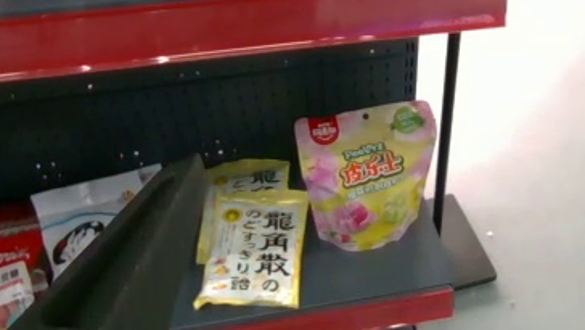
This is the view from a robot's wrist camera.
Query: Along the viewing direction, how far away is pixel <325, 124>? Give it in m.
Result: Estimated at 0.635 meters.
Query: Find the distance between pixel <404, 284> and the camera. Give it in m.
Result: About 0.687 meters.
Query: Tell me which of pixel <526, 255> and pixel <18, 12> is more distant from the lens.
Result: That's pixel <526, 255>.
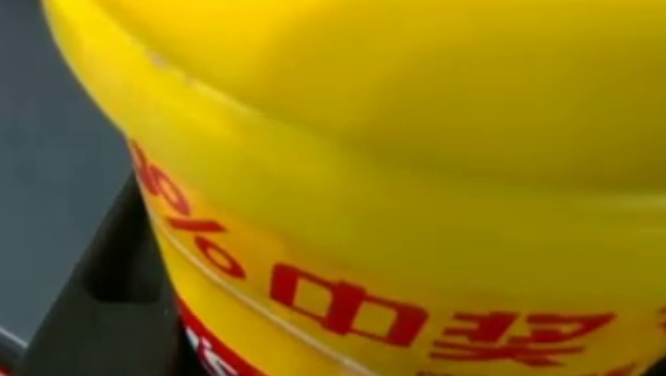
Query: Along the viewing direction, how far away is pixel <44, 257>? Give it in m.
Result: Estimated at 0.254 meters.
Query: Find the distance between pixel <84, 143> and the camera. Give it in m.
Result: About 0.284 meters.
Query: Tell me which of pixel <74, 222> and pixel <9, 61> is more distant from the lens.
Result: That's pixel <9, 61>.
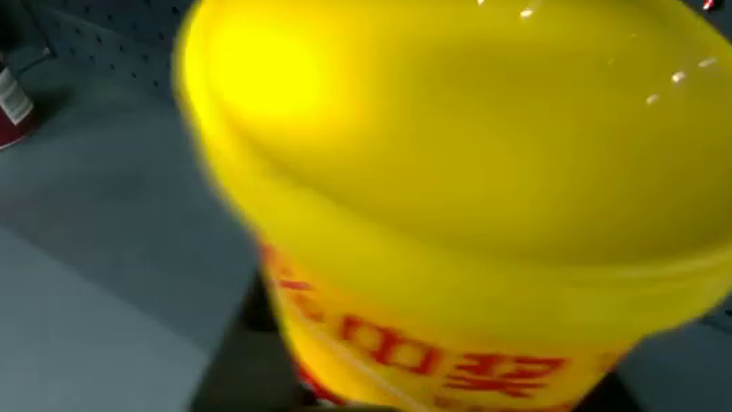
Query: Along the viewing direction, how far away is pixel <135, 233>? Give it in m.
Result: Estimated at 0.287 meters.
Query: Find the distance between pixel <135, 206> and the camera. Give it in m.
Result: About 0.301 meters.
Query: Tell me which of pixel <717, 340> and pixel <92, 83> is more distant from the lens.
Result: That's pixel <92, 83>.
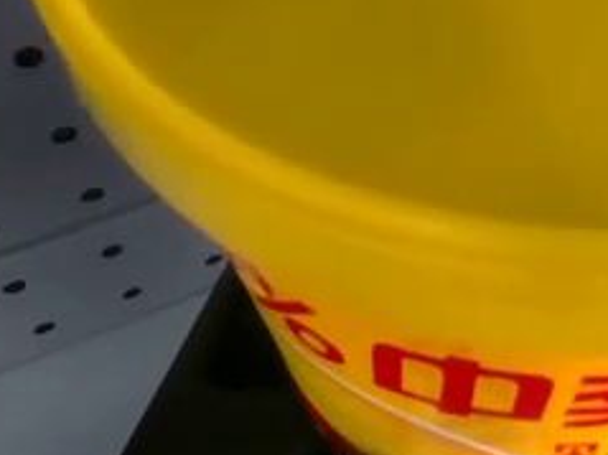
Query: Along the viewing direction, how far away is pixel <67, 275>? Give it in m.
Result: Estimated at 0.247 meters.
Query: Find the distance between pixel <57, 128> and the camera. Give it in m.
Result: About 0.218 meters.
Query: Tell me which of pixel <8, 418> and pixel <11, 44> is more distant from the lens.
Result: That's pixel <8, 418>.
